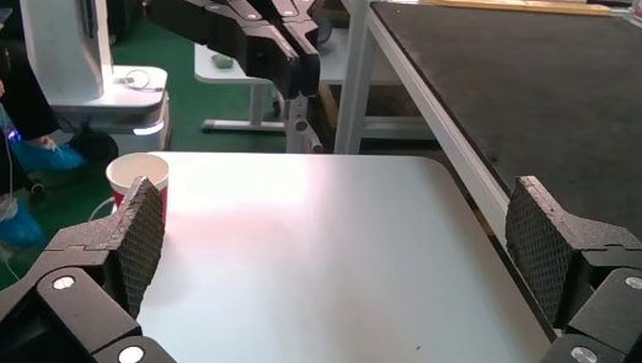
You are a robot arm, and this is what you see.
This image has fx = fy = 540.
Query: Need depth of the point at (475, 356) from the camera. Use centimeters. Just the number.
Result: 60.3
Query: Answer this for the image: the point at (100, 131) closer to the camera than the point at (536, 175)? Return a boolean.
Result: false
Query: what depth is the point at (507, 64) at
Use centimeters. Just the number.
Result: 77.0
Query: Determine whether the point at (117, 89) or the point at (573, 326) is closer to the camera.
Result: point at (573, 326)
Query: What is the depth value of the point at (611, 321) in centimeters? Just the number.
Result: 9.0
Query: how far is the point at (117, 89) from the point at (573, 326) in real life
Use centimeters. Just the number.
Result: 216.7
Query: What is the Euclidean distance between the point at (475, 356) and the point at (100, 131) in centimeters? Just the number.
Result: 177.2
